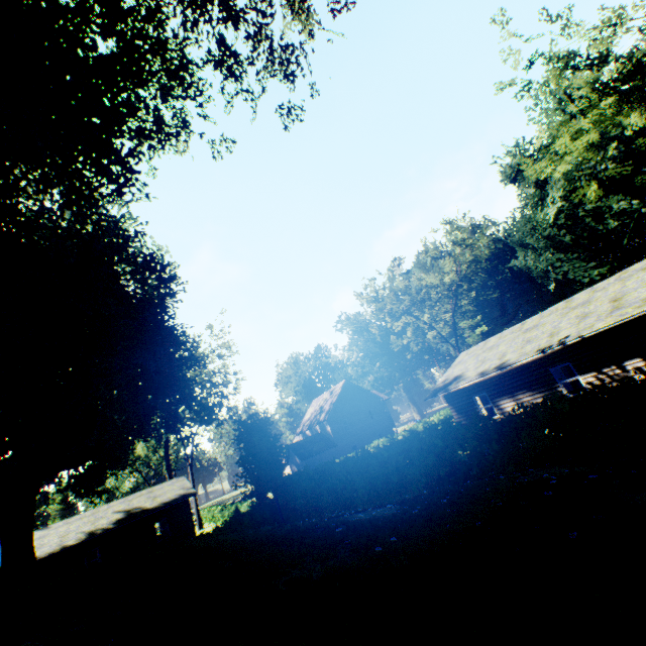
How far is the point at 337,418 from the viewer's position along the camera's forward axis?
148 feet

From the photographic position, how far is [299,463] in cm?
4166

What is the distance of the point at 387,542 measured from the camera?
8.81ft

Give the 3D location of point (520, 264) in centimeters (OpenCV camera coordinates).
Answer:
(3612, -1062, 5912)

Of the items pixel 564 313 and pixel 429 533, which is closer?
pixel 429 533

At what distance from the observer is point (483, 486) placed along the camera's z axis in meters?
5.88

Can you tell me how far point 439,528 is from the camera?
265 cm

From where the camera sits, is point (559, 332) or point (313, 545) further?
point (559, 332)

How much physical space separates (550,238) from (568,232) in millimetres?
2894

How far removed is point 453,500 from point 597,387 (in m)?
6.76

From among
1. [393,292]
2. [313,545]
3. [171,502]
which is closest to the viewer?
[313,545]

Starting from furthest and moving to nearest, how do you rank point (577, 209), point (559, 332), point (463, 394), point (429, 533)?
point (577, 209) > point (463, 394) > point (559, 332) > point (429, 533)

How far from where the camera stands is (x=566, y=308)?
18656mm

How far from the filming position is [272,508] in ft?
82.3

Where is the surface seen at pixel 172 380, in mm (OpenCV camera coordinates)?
(-11972, 4524, 25625)

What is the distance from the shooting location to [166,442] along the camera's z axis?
138 ft

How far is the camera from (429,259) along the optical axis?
71.4 m

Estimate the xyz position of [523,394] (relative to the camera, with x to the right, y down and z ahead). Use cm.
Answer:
(1117, 397, 1800)

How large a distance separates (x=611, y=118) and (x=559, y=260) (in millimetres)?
42346

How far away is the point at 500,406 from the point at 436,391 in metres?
3.96

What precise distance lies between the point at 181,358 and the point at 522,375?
2555cm

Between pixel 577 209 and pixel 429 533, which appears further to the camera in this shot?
pixel 577 209

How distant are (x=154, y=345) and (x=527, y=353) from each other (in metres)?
20.3
